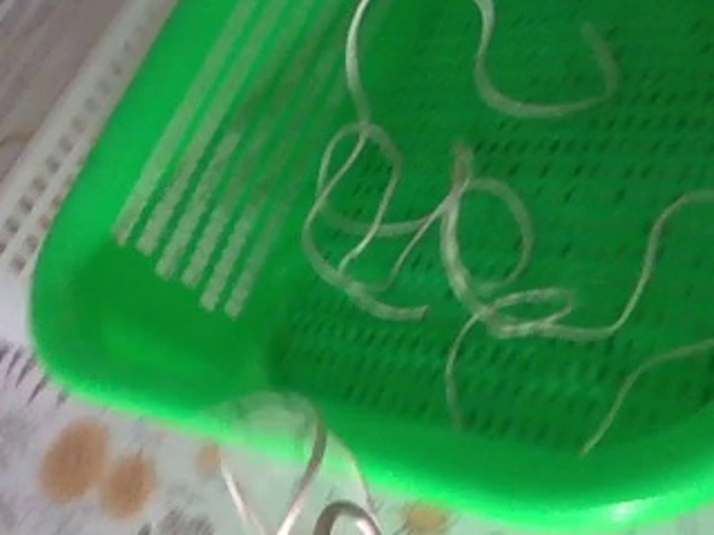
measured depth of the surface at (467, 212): 14.1 in.
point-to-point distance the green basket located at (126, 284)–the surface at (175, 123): 2.7 in.
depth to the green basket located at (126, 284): 12.8 in.
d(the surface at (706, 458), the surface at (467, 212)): 7.9 in.
